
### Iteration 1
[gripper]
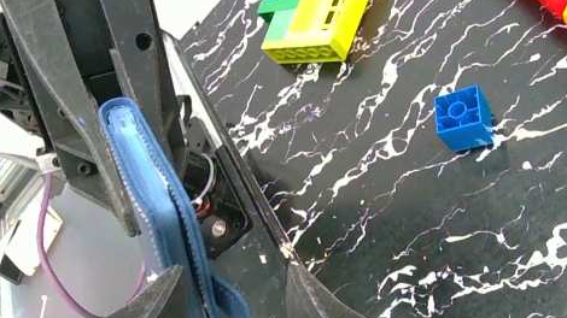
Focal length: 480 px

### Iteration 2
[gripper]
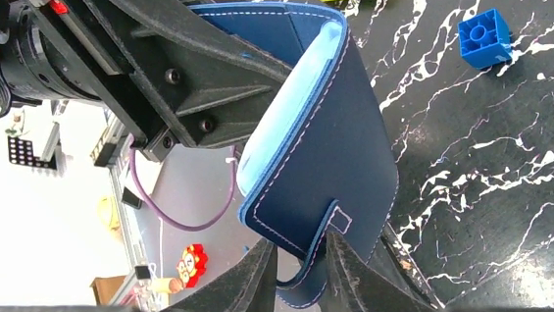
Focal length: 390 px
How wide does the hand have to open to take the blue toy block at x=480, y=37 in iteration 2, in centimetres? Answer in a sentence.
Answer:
The blue toy block at x=480, y=37 in iteration 2 is roughly 4.5 centimeters across.
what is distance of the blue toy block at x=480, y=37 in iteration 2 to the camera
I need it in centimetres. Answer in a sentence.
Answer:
The camera sees the blue toy block at x=480, y=37 in iteration 2 at a depth of 32.4 centimeters.
